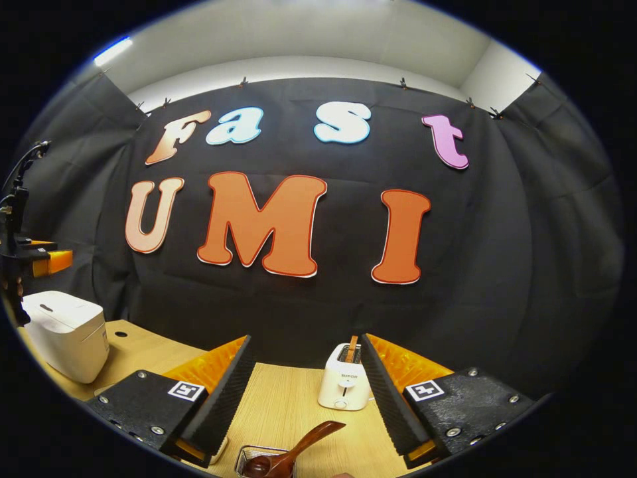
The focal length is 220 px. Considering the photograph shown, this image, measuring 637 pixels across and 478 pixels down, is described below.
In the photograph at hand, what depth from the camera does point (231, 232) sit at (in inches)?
21.76

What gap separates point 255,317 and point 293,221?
12.98 inches

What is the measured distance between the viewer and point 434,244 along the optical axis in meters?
0.559

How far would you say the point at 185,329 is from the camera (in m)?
0.562

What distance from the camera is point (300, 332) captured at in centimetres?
55.5

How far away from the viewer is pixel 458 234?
55.9 centimetres

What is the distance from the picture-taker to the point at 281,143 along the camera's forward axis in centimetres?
59.8

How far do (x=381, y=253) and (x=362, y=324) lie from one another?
239 mm

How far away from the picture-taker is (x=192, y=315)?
1.826 ft

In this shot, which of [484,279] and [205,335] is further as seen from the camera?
[205,335]

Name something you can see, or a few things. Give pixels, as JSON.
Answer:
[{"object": "wooden spoon", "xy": [293, 451]}, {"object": "white rice cooker", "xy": [68, 334]}, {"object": "wire chopstick holder", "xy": [244, 457]}]

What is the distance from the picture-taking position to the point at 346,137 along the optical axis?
0.602 m

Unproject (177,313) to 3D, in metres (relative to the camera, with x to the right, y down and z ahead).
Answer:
(-0.468, 0.282, 0.556)

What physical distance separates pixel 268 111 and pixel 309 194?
0.427m

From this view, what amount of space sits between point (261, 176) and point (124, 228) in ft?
2.022

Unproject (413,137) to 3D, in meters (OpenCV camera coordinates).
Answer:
(0.334, -0.401, 0.608)

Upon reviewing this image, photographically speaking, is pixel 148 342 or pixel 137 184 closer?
pixel 148 342
